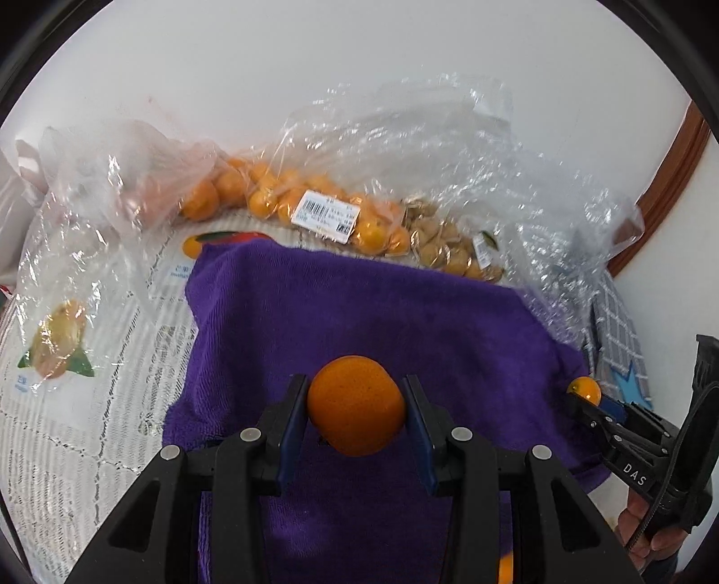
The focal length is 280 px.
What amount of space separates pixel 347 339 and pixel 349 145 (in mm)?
203

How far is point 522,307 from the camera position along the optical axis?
0.251 metres

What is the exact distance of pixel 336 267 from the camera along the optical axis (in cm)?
19.4

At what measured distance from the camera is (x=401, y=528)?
0.118 meters

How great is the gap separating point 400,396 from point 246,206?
0.797ft

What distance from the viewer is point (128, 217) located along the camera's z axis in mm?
143

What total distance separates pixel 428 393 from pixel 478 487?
129 millimetres

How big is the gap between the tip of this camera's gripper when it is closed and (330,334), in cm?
6.2

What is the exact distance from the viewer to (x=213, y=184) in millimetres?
223

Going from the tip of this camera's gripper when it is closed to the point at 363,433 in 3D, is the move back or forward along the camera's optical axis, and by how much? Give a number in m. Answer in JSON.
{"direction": "back", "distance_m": 0.035}

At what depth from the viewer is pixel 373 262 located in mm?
203

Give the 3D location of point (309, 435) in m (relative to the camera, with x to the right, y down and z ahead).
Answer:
(-0.025, 0.068, 0.141)

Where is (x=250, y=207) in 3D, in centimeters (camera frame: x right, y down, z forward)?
(-10.5, -10.4, 24.6)

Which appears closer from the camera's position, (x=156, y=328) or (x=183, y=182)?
(x=156, y=328)

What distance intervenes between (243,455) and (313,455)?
7.9cm

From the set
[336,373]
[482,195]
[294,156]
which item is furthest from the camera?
[482,195]

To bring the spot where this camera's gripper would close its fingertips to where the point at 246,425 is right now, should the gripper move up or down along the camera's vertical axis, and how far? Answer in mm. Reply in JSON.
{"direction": "down", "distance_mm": 24}

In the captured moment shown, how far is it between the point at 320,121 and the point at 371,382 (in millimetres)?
266

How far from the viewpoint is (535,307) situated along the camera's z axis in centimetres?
24.6

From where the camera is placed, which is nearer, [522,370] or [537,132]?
[522,370]

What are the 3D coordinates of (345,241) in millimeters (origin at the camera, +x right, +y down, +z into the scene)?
(-10, -64, 246)

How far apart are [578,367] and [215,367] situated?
311 millimetres

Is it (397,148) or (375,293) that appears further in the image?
(397,148)

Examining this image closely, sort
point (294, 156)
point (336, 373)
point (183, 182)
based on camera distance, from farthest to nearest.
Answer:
point (294, 156) > point (183, 182) > point (336, 373)

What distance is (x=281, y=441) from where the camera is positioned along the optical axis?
7.3 cm

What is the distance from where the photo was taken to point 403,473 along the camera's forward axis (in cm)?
14.0

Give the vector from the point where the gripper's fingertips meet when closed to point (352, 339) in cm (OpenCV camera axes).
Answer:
(-0.2, -1.5, 6.0)
